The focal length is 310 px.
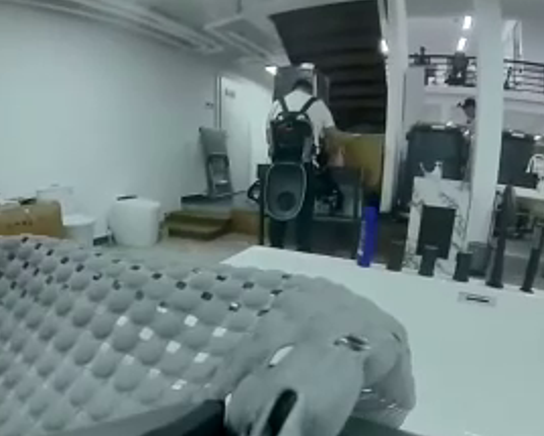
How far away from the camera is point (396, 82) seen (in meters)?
3.04

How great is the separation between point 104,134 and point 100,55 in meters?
0.86

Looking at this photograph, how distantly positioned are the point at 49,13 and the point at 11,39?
0.49m

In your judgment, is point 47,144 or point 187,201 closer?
point 47,144

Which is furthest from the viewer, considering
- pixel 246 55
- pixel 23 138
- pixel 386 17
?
pixel 246 55

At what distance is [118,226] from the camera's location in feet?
9.83

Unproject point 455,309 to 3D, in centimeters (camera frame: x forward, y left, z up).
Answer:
(73.3, -49.5, -23.2)

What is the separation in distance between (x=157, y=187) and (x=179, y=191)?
423 mm

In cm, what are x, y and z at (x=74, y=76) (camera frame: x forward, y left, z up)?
(259.9, 192.6, 147.3)

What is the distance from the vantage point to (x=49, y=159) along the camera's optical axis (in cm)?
246.0

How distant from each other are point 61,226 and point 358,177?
241.0cm

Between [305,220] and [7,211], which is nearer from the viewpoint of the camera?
[7,211]

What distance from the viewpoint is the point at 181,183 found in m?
4.16

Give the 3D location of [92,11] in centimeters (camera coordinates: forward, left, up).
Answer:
(261.2, 180.1, 221.9)

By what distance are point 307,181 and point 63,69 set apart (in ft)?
8.40

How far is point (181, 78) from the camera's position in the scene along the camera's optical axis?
12.996ft

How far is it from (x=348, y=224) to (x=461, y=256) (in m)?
2.06

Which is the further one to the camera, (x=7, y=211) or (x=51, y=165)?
(x=51, y=165)

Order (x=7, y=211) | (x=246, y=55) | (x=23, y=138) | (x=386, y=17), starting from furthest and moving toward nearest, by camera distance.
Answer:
(x=246, y=55) > (x=386, y=17) > (x=23, y=138) > (x=7, y=211)

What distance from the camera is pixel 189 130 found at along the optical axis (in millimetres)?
4227

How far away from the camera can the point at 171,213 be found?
12.426ft

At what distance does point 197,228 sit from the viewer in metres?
3.44

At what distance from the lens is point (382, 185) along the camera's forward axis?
3090mm
